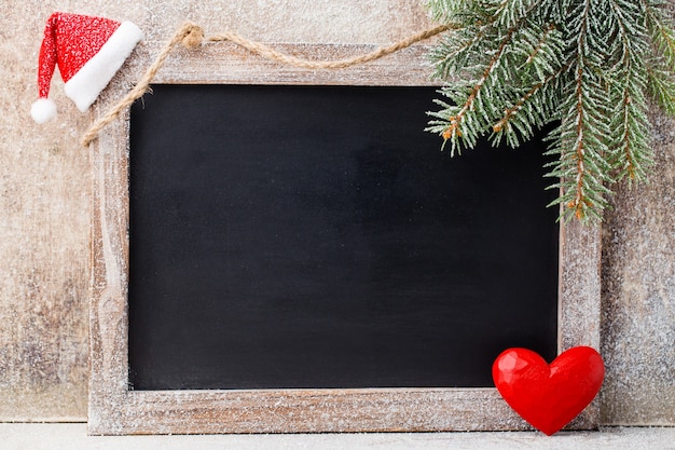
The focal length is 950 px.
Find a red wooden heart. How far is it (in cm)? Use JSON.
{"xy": [548, 384], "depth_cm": 47.0}
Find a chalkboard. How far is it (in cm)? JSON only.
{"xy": [329, 243], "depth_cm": 48.8}
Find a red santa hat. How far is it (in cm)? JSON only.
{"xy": [81, 58], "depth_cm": 47.2}
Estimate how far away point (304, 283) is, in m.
0.488
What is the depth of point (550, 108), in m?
0.467
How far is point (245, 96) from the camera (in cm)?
48.5
